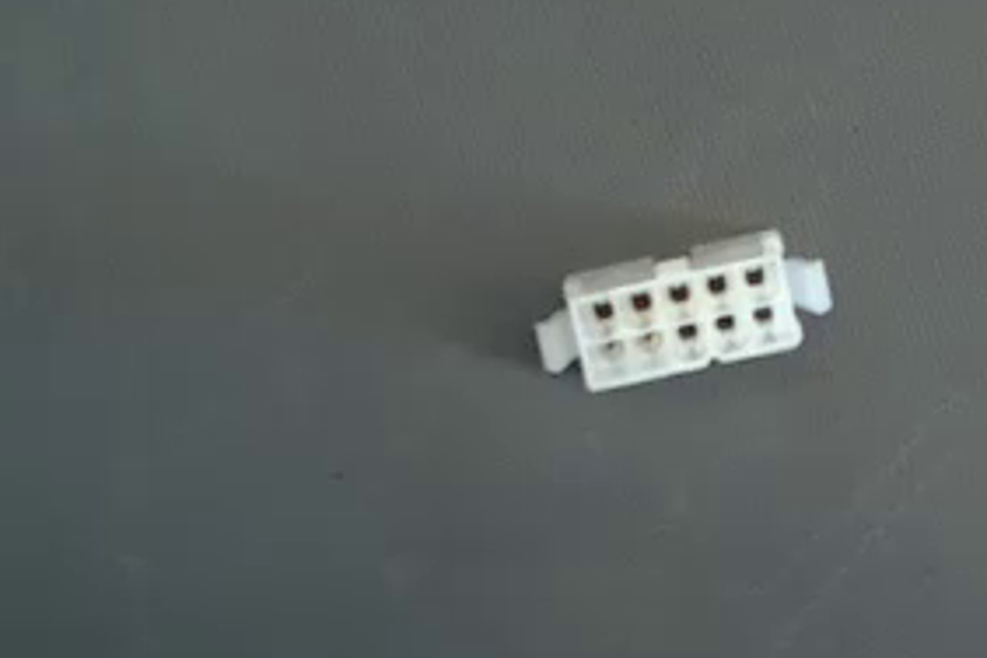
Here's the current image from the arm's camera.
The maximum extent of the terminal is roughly 1.3 in.
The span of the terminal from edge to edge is 0.5 in.
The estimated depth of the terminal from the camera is 8.8 in.
